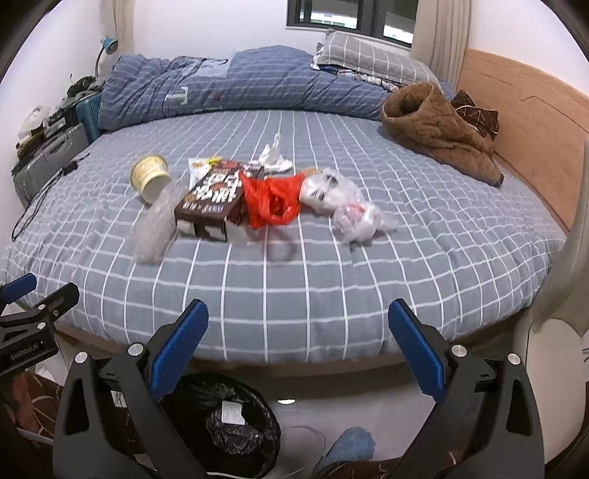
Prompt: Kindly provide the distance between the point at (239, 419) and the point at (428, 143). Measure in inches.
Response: Straight-line distance, the point at (239, 419) to the point at (428, 143): 39 in.

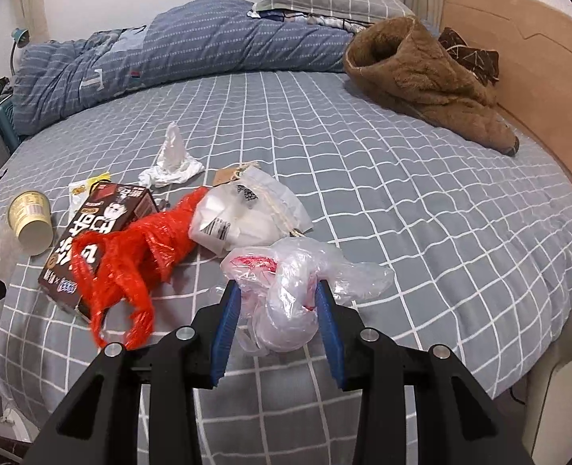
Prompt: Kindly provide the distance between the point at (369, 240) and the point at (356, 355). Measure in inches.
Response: Straight-line distance, the point at (369, 240) to the point at (356, 355): 8 in.

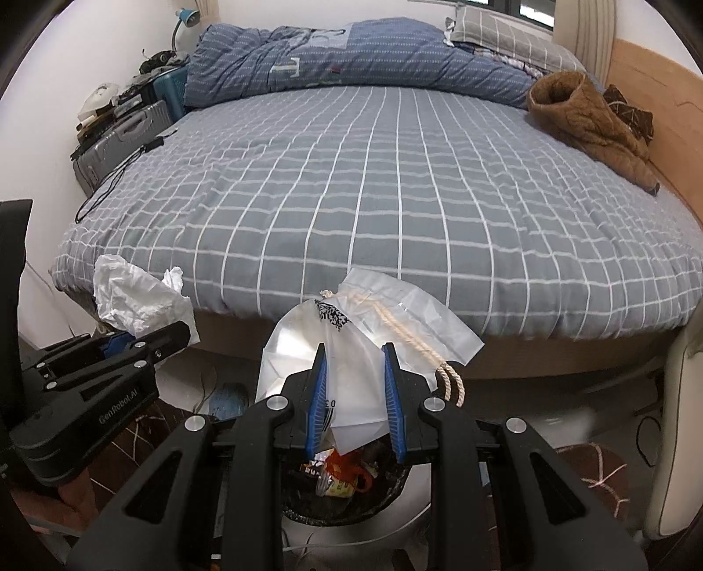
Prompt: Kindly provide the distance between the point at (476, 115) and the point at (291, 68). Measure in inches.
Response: Straight-line distance, the point at (476, 115) to the point at (291, 68): 28 in.

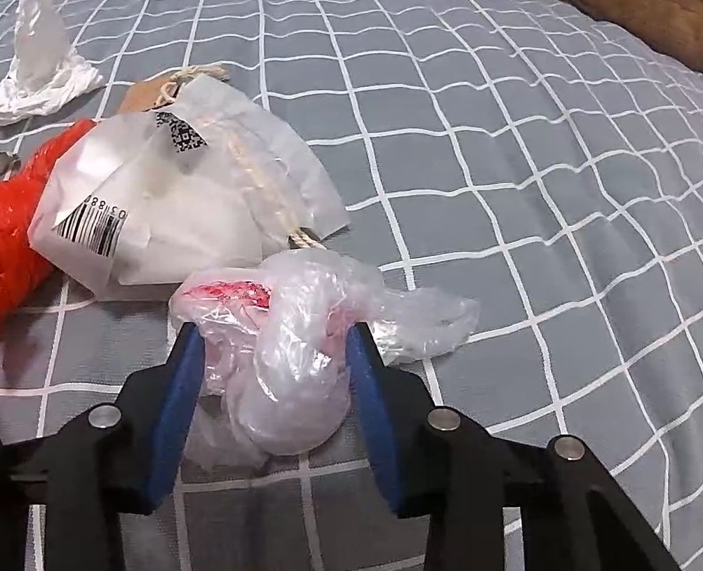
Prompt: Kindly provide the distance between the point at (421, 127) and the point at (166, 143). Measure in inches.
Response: Straight-line distance, the point at (421, 127) to the point at (166, 143): 5 in.

